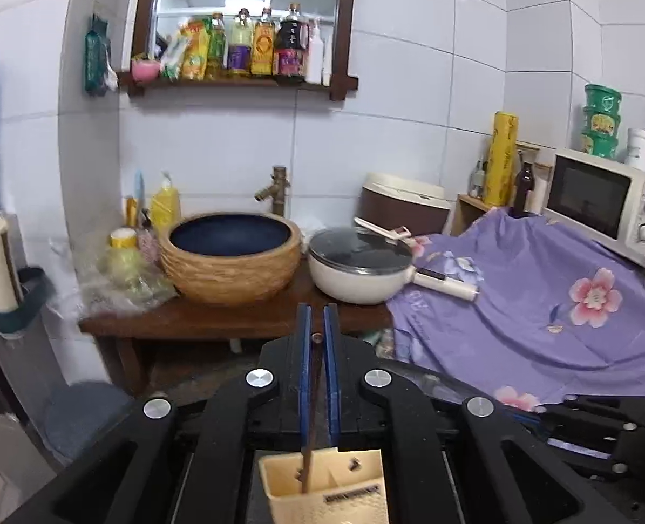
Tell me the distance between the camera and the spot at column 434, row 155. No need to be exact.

About 1.18 m.

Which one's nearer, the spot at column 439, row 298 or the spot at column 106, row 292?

The spot at column 106, row 292.

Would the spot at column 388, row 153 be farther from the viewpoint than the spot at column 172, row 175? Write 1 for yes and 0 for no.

1

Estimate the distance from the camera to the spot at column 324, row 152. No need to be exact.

About 1.08 m.

